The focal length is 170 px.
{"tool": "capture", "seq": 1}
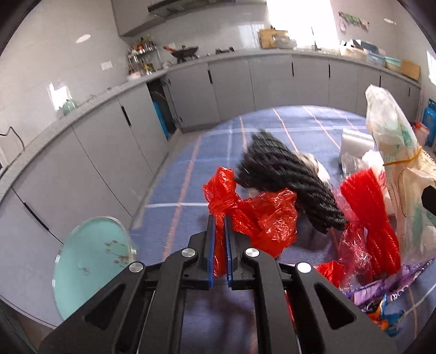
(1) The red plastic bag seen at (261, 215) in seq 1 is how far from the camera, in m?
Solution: 0.111
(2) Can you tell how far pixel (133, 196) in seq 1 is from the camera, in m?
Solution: 0.960
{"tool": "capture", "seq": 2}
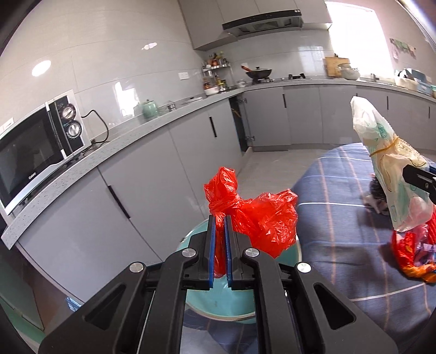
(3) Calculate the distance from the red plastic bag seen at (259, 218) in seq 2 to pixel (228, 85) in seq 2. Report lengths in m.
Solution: 2.416
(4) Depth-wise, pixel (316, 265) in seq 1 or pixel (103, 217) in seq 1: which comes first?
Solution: pixel (316, 265) in seq 1
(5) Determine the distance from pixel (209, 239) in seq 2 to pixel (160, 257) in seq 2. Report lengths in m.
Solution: 0.746
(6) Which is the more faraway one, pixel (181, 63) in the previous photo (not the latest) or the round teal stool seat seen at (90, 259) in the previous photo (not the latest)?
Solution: pixel (181, 63) in the previous photo (not the latest)
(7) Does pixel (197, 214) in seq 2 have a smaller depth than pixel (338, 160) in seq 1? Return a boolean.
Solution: false
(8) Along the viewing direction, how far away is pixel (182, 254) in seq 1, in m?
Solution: 0.076
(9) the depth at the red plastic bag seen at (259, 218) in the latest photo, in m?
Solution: 0.118
